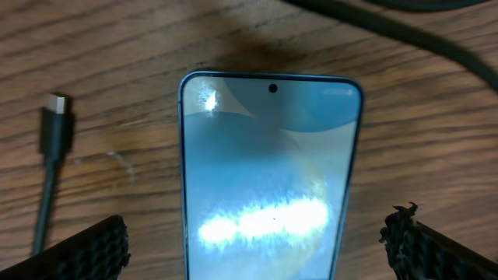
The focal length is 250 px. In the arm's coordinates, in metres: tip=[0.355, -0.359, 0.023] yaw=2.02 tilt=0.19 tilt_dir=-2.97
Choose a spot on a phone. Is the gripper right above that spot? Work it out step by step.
Phone: at (268, 179)
Going straight down, the gripper lands at: (245, 201)
Error right in the image ≈ 0.010 m
Error up in the image ≈ 0.012 m
Image right, in the arm's axes = (cos(yaw), sin(yaw)) = (cos(2.02), sin(2.02)) = (-0.434, 0.901)
Image up, in the arm's axes = (-sin(yaw), cos(yaw)) = (-0.901, -0.434)
Move = error right × image right + error up × image up = 0.010 × (-0.434, 0.901) + 0.012 × (-0.901, -0.434) = (-0.015, 0.004) m
Target = tip + move = (0.355, -0.359) + (-0.015, 0.004) = (0.340, -0.355) m
Length of the move = √((-0.015)² + 0.004²) = 0.016 m
Lined up (within 0.02 m)? 0.016 < 0.02, so yes
